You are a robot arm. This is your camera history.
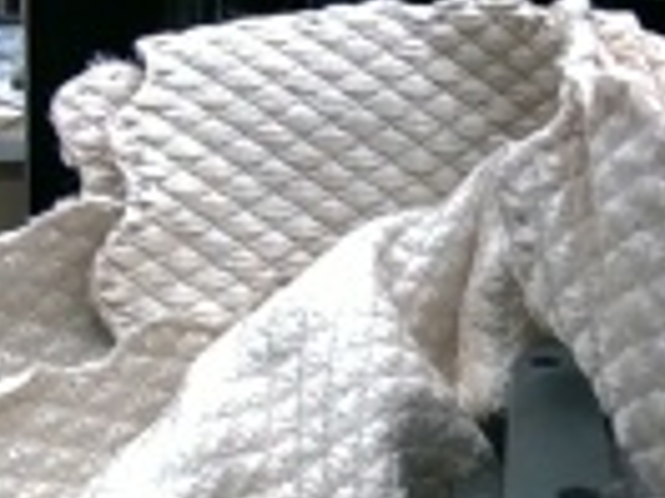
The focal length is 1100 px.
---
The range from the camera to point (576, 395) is 9 cm.
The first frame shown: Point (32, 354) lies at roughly 16 cm from the camera.
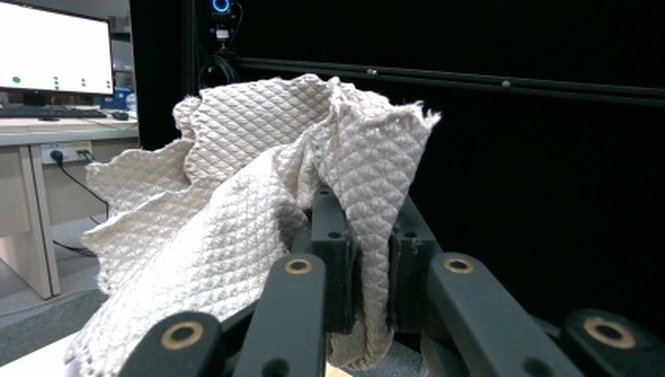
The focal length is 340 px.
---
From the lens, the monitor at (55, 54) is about 151 cm away.
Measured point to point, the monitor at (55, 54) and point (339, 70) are 135 cm apart.
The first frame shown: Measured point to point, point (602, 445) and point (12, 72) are 199 cm apart.
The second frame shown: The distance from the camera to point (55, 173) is 135 cm.
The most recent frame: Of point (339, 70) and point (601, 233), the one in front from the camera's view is point (601, 233).
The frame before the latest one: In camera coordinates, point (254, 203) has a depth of 15 cm.
